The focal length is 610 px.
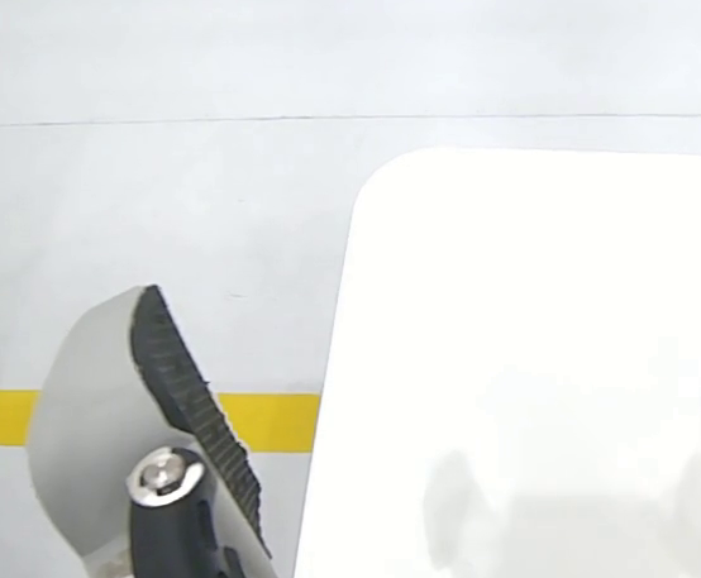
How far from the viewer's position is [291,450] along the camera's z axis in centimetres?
99.8

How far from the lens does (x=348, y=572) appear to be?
0.275m

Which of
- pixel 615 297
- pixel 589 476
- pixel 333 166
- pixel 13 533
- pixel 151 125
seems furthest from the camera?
pixel 151 125

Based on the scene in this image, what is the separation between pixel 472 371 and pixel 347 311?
0.076 meters

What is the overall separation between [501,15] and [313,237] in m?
0.688

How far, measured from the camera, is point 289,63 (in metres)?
1.410

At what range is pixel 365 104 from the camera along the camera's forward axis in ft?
4.314

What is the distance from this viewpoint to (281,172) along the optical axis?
1272mm

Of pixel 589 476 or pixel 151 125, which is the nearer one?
pixel 589 476

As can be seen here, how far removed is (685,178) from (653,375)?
0.418 ft

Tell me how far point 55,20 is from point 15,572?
49.26 inches

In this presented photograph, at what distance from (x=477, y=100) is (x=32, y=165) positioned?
0.936 meters

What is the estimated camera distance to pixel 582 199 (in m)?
0.337

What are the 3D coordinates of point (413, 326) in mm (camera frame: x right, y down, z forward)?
(33, 20, 324)

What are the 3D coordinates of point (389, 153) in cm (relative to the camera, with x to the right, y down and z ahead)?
(7.8, -27.1, 124.1)

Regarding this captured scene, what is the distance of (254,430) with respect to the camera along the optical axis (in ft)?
3.382

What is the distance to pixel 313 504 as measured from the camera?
0.293m

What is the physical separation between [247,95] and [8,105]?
1.791 feet

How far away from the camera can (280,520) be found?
3.094ft

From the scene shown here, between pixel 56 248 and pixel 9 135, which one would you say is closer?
pixel 56 248

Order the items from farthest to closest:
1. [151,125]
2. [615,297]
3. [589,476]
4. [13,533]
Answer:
1. [151,125]
2. [13,533]
3. [615,297]
4. [589,476]

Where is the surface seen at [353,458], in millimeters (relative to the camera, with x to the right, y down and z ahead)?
(1, 82, 299)

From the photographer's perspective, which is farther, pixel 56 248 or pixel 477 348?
pixel 56 248
